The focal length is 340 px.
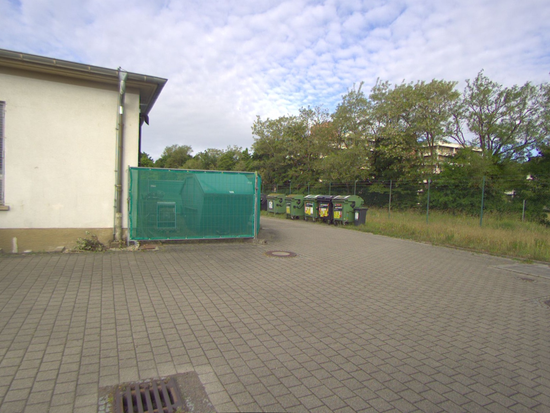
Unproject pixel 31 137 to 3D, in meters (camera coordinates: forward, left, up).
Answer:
(7.52, 5.61, 1.52)

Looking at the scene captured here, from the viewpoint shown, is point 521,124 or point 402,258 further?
point 521,124

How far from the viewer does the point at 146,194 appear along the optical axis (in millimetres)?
8543

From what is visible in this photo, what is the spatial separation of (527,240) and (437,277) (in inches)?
197

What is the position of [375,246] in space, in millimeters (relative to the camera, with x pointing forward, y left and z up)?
(9707, -2820, -1093)

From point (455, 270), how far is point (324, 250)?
115 inches

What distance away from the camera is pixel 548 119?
22.7 metres

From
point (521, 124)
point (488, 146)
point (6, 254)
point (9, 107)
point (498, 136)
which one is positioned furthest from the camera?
point (488, 146)

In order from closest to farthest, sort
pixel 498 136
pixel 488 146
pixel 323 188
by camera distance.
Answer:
pixel 498 136
pixel 488 146
pixel 323 188

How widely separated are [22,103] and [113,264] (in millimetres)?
4389

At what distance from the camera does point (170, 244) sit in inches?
337

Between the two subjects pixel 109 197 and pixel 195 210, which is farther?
pixel 195 210

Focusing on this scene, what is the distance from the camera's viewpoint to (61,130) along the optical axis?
305 inches

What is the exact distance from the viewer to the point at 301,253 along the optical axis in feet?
26.8

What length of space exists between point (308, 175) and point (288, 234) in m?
41.2

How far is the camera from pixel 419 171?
3404cm

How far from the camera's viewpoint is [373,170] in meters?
37.8

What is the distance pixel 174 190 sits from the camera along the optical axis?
8.81 metres

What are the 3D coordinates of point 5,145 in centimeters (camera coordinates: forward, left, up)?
(727, 602, 131)

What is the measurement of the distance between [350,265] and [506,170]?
27.9 metres

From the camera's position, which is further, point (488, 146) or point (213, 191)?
point (488, 146)

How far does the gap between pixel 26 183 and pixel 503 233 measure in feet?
45.1

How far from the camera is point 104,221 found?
27.2 ft
